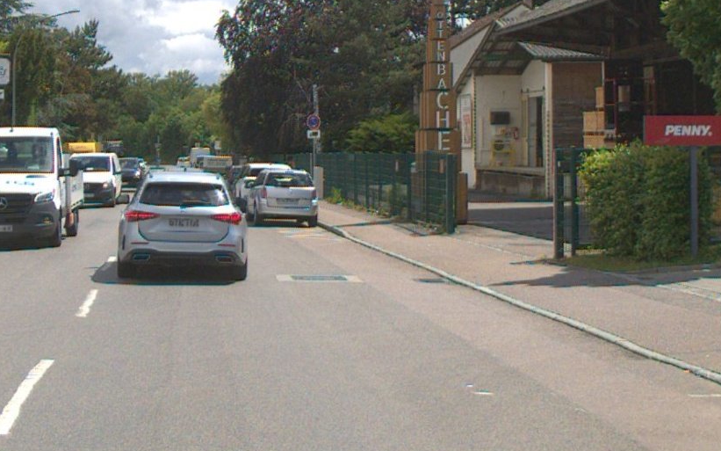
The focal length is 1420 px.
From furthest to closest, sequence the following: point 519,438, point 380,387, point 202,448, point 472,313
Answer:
1. point 472,313
2. point 380,387
3. point 519,438
4. point 202,448

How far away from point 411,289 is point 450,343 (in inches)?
233

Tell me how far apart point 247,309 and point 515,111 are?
4896 cm

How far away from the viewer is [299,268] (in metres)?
22.2

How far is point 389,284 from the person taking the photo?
1994cm

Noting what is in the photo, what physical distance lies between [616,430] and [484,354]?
11.0ft

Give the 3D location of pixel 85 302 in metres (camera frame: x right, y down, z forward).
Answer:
(-3.14, 0.85, 16.06)

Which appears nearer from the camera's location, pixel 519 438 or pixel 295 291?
pixel 519 438

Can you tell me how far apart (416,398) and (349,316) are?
5.44 m

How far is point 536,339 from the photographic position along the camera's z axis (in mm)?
13587

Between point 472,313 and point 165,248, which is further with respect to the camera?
point 165,248

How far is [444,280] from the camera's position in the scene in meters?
21.0

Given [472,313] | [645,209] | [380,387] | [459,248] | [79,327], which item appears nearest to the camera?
[380,387]

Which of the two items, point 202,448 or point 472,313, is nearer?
point 202,448

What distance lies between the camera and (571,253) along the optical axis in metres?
24.0

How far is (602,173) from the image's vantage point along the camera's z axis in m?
23.0

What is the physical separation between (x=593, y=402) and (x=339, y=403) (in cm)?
174

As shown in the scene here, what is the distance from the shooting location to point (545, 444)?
8.39 metres

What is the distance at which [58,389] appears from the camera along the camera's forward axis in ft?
32.1

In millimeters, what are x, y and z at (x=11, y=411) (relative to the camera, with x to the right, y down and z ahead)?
(-2196, 1123, 8829)

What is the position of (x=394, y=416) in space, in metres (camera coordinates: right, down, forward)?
(0.21, 1.15, 9.12)

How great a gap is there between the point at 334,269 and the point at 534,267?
122 inches

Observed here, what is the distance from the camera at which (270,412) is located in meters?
9.09
